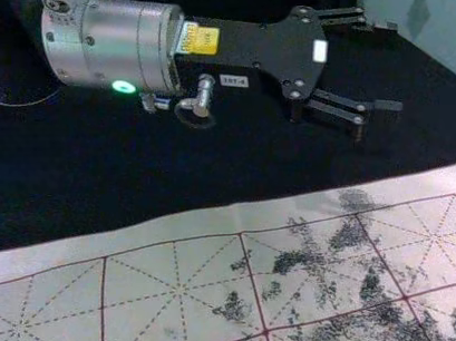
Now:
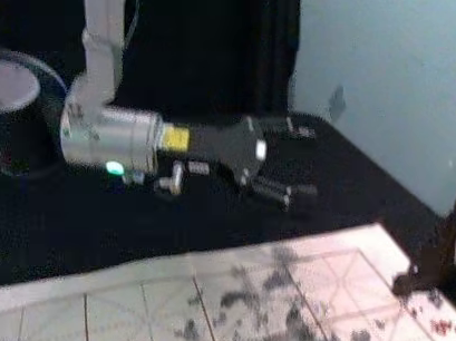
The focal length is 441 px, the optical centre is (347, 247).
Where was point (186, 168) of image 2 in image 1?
[217, 84]
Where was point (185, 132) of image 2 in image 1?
[213, 31]
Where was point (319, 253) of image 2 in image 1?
[404, 200]
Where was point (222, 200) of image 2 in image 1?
[277, 135]
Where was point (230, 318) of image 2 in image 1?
[285, 289]
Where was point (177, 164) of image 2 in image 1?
[205, 79]
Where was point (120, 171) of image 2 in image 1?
[132, 91]
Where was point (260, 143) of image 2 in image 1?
[318, 41]
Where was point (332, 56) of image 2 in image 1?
out of view
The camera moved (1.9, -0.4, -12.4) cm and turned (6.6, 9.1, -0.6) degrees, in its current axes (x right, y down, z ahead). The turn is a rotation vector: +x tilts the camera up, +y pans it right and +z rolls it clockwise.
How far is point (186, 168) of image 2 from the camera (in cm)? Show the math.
Same point in image 1: (217, 84)
Lens distortion: small
Without the rotation = (217, 84) rotated by (-6.6, -9.1, 0.6) degrees = (144, 130)
Parallax in x = 144 − 186 = -42 px
Pixels from centre = 144 − 347 = -203 px
Depth = (focal length × move right − pixels from centre × move ahead) ÷ parallax = (441 × 1.9 − (-203) × (-12.4)) ÷ (-42) = (837.9 − 2517.2) ÷ (-42) = -1679.3 ÷ (-42) = 40.0 cm
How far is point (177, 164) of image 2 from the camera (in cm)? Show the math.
Same point in image 1: (205, 79)
Lens distortion: small
Without the rotation = (205, 79) rotated by (-6.6, -9.1, 0.6) degrees = (132, 124)
Parallax in x = 132 − 177 = -45 px
Pixels from centre = 132 − 347 = -215 px
Depth = (focal length × move right − pixels from centre × move ahead) ÷ parallax = (441 × 1.9 − (-215) × (-12.4)) ÷ (-45) = (837.9 − 2666) ÷ (-45) = -1828.1 ÷ (-45) = 40.6 cm
